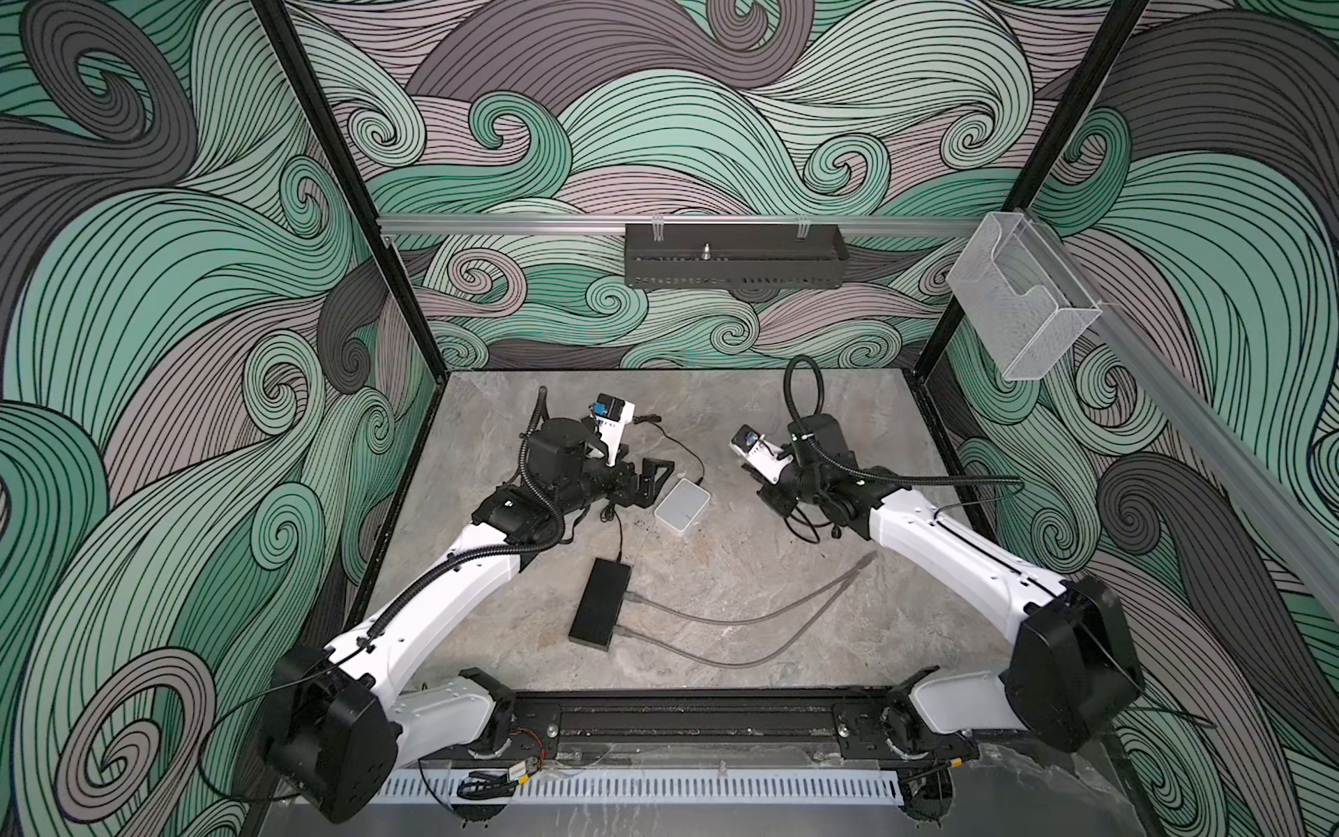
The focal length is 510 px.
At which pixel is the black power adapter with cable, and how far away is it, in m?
(607, 514), 0.985 m
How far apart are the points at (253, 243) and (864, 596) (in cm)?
109.9
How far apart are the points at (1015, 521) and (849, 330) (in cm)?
52.2
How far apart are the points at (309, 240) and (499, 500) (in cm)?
59.9
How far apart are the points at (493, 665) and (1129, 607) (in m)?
0.964
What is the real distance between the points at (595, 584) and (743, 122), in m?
0.835
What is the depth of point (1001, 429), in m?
1.019
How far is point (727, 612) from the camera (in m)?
0.868
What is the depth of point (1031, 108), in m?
0.844
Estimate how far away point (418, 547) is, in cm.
94.2
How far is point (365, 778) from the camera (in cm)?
41.4
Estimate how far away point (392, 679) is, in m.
0.420
